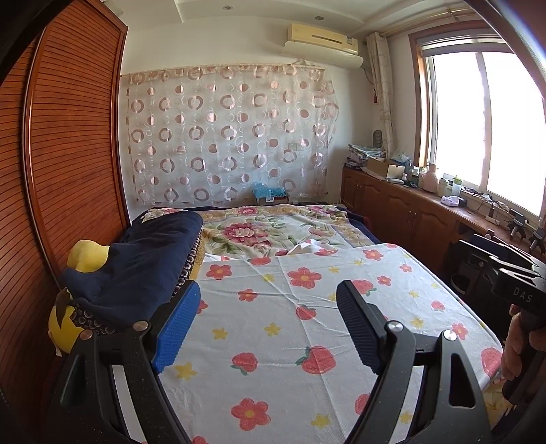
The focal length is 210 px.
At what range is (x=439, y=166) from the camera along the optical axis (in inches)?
52.17

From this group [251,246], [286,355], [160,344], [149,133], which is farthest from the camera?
[149,133]

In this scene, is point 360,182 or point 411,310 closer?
point 411,310

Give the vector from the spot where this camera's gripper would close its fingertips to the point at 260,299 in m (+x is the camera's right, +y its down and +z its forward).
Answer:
(-0.012, 0.086, 0.224)

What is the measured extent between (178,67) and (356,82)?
191.7cm

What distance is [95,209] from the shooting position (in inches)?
31.12

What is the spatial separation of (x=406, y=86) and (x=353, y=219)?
155.6 centimetres

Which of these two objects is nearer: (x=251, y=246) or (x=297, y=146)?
(x=251, y=246)

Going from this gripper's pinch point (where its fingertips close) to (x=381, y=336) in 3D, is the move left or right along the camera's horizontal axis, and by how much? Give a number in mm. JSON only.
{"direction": "right", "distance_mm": 44}

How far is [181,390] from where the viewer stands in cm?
18.6

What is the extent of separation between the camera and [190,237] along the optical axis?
0.380m

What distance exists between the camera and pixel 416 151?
1.530 metres

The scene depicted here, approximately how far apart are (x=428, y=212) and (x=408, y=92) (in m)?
1.275

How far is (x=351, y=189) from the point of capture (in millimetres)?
2110

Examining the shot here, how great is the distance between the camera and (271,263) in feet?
1.496

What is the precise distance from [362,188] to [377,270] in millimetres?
1726

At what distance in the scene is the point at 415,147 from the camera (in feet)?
5.027

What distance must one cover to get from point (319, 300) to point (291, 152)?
75.49 inches

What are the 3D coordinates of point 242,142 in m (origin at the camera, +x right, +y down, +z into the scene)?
(-0.242, -0.842, 1.920)

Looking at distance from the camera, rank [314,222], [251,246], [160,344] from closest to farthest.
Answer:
[160,344] → [251,246] → [314,222]

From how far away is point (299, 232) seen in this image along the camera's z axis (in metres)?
1.198

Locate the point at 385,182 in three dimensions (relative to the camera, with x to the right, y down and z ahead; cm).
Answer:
(100.7, -40.4, 157.1)

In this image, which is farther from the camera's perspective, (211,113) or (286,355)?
(211,113)

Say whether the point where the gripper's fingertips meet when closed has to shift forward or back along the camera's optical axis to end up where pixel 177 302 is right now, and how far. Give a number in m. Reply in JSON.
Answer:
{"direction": "back", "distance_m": 0.043}

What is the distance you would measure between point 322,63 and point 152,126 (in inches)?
73.77

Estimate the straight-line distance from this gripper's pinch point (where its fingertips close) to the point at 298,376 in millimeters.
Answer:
178

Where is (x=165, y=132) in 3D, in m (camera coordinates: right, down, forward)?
(-0.994, -0.943, 1.722)
